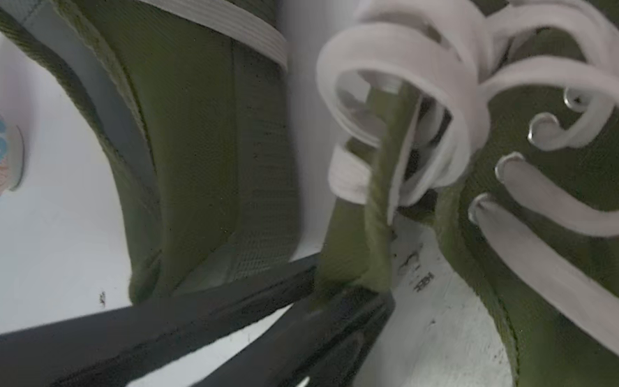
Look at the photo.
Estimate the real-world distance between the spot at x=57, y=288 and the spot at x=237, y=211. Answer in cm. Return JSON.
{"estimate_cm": 27.9}
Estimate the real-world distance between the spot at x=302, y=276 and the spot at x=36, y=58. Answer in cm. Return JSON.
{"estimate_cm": 15.2}
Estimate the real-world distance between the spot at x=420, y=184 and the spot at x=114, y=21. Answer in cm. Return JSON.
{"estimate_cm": 14.3}
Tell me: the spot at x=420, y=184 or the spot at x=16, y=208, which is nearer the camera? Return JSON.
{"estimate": "spot at x=420, y=184"}
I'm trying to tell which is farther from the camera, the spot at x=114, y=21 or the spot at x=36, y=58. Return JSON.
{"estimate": "spot at x=36, y=58"}
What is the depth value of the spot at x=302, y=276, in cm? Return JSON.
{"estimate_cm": 14.0}
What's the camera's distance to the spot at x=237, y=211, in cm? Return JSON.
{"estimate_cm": 21.4}
